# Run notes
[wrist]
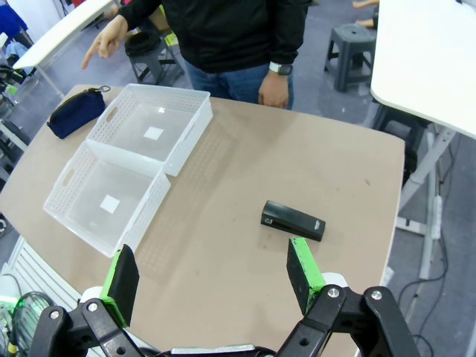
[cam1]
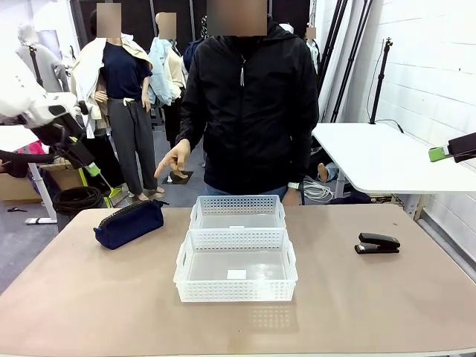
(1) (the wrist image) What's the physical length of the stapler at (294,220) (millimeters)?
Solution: 112 millimetres
